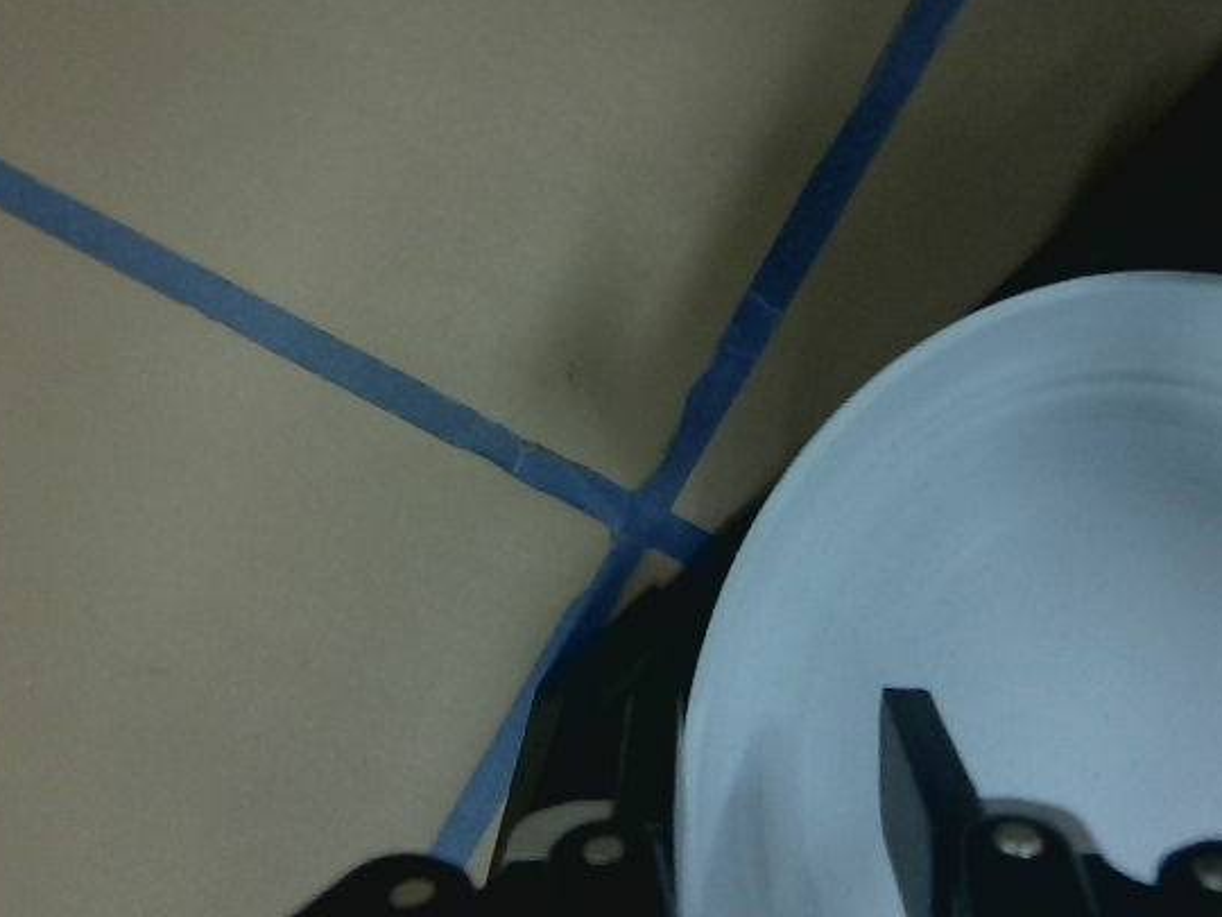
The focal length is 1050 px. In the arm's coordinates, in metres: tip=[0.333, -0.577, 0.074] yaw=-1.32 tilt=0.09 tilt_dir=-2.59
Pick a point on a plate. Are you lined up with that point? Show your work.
Plate: pixel (1112, 519)
Spot straight below the gripper: (763, 660)
Gap right in the picture ~ 0.070 m
Gap up in the picture ~ 0.017 m
Picture right, in the arm's axes = (cos(yaw), sin(yaw)) = (cos(-1.32), sin(-1.32)) = (0.248, -0.969)
Picture up, in the arm's axes = (-sin(yaw), cos(yaw)) = (0.969, 0.248)
Move = gap right * picture right + gap up * picture up = 0.070 * (0.248, -0.969) + 0.017 * (0.969, 0.248) = (0.034, -0.064) m
New position = tip + move = (0.333, -0.577) + (0.034, -0.064) = (0.367, -0.641) m
Distance to move = sqrt(0.034**2 + (-0.064)**2) = 0.072 m
Lined up (within 0.02 m)? 0.072 >= 0.02, so no
